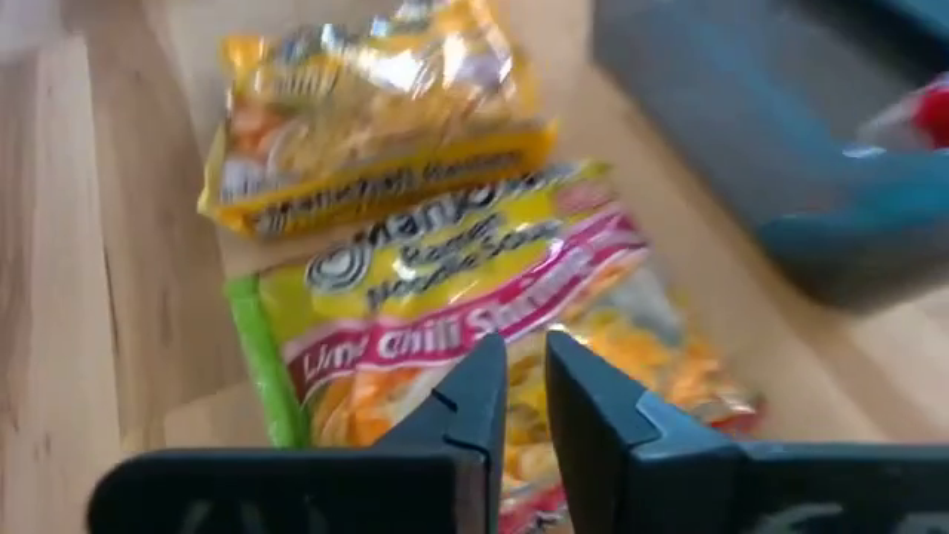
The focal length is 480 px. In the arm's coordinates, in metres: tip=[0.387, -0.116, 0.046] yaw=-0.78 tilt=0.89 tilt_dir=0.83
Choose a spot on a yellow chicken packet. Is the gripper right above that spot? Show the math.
Yellow chicken packet: pixel (380, 119)
Spot straight below the gripper: (525, 415)
Offset right in the picture ≈ -0.049 m
Offset up in the picture ≈ 0.094 m
Picture right, in the arm's axes = (cos(yaw), sin(yaw)) = (cos(-0.78), sin(-0.78)) = (0.711, -0.703)
Picture up, in the arm's axes = (-sin(yaw), cos(yaw)) = (0.703, 0.711)
Move = offset right * picture right + offset up * picture up = -0.049 * (0.711, -0.703) + 0.094 * (0.703, 0.711) = (0.031, 0.101) m
New position = tip + move = (0.387, -0.116) + (0.031, 0.101) = (0.418, -0.015) m
Distance to move = sqrt(0.031^2 + 0.101^2) = 0.106 m
Lined up (within 0.02 m)? 0.106 >= 0.02, so no
